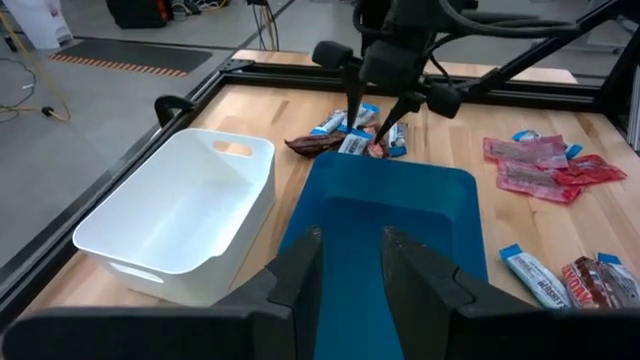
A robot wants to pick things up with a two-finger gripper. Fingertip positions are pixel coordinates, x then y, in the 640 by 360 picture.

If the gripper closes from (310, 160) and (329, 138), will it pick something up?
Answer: No

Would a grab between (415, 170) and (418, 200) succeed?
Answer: Yes

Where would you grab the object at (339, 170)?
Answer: [[449, 235], [490, 245]]

